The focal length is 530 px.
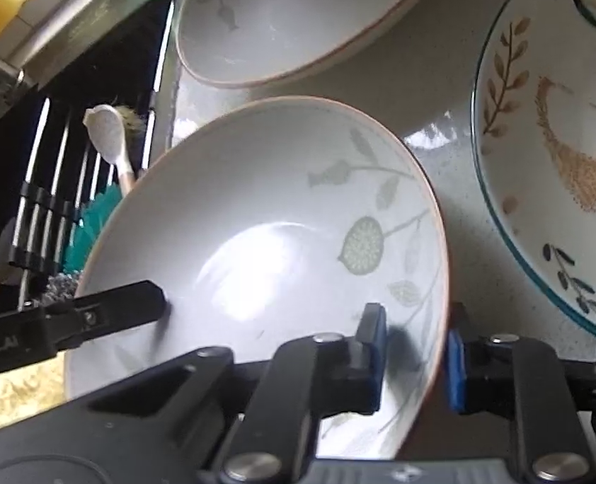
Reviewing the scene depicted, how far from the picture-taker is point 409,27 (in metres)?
0.238

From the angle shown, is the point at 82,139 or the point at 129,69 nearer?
the point at 129,69

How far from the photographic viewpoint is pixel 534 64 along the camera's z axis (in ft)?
0.565

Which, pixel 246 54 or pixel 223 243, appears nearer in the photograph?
pixel 223 243

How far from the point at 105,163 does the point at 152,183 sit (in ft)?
1.154

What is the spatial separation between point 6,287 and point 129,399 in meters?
0.872

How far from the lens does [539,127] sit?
6.62 inches

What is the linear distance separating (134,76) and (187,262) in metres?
0.355

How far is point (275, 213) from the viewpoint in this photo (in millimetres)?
206

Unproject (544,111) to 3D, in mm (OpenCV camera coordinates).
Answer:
(88, -47, 170)

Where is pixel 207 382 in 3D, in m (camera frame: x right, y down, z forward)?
(-0.016, 0.023, 0.085)

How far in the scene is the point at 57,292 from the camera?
0.432 m

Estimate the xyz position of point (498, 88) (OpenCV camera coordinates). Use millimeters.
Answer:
(70, -54, 170)

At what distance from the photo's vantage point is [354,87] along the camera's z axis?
245mm

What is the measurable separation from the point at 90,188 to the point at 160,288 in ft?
1.220

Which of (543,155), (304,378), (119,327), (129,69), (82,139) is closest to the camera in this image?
(304,378)

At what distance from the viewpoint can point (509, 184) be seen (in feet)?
0.519

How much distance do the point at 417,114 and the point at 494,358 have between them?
5.72 inches

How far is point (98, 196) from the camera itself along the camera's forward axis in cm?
51.4

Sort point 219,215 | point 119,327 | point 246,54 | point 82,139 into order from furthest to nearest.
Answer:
point 82,139
point 246,54
point 219,215
point 119,327

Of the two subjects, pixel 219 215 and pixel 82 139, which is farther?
pixel 82 139

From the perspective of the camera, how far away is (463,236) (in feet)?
0.619

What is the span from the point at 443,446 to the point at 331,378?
0.289ft
